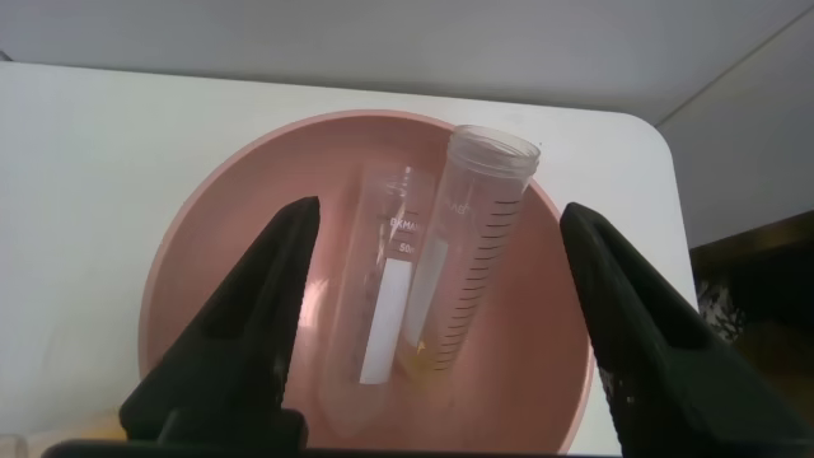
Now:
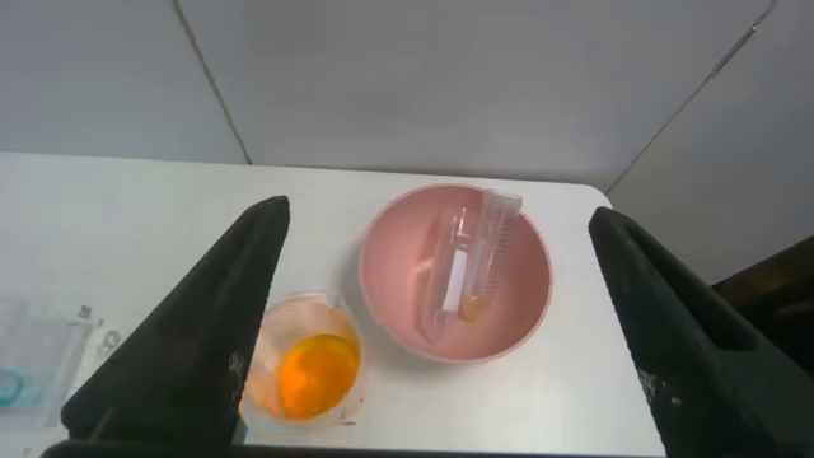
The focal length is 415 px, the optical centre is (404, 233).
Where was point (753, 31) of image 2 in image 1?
out of view
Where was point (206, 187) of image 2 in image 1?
out of view
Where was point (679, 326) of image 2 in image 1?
on the gripper
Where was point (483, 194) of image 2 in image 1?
[451, 135]
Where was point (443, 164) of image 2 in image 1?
[379, 70]
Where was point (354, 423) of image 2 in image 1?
out of view
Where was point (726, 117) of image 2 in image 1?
out of view
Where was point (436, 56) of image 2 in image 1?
out of view
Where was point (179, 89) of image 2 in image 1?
out of view
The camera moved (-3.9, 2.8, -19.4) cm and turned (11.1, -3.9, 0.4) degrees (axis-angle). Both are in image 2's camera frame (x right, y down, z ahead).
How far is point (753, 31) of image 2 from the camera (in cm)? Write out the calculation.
In image 1: out of view, so can't triangulate
Depth ≈ 29.3 cm
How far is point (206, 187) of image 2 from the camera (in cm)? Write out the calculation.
In image 1: out of view, so can't triangulate
Depth ≈ 42.5 cm
